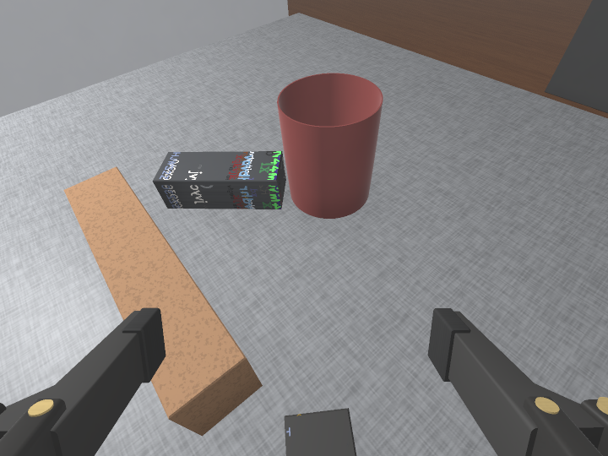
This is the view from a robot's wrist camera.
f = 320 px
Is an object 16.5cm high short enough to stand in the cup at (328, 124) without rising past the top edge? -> Nope.
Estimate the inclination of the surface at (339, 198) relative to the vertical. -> ~1 degree.
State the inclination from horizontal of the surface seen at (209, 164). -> ~0 degrees.
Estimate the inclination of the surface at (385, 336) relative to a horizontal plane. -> ~0 degrees.
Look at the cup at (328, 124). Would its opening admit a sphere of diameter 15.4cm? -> Nope.
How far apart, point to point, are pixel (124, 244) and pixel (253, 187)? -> ~12.0cm.
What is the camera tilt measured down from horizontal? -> ~50 degrees.
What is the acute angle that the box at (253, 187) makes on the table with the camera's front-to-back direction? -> ~82 degrees.
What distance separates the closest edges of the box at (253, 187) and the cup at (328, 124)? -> ~0.5cm.
